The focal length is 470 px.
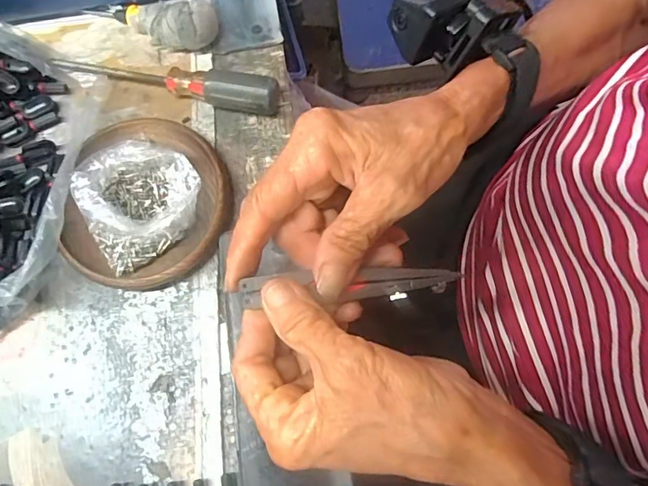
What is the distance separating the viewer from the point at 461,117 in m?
0.220

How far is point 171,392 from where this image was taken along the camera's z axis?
0.914ft

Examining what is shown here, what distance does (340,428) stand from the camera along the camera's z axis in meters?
0.174

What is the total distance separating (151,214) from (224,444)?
15.3 centimetres

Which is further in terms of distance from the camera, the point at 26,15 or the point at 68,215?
the point at 26,15

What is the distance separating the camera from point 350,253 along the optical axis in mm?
210

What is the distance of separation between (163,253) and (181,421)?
10.4 centimetres

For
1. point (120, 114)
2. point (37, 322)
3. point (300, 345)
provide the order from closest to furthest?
point (300, 345), point (37, 322), point (120, 114)

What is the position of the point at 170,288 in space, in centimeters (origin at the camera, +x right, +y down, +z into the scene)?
(-9.9, 2.9, 29.6)

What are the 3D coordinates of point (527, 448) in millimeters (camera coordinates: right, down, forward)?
(73, 74, 175)

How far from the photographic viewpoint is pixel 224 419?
0.274 meters

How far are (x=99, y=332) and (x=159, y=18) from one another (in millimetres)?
221

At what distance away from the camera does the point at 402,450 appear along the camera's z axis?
0.550 feet

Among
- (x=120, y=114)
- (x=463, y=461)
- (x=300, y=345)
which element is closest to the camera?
(x=463, y=461)

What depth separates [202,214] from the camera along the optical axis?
0.305 metres

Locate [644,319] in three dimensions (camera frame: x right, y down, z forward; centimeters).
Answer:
(14.6, 3.6, 23.0)

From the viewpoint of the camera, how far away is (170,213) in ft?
0.921

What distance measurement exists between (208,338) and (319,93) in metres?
0.837

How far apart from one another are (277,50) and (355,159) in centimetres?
18.5

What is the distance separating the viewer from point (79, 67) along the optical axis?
1.117ft

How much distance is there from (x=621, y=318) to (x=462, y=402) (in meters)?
0.120

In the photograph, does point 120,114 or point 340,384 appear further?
point 120,114

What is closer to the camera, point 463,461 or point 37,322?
point 463,461
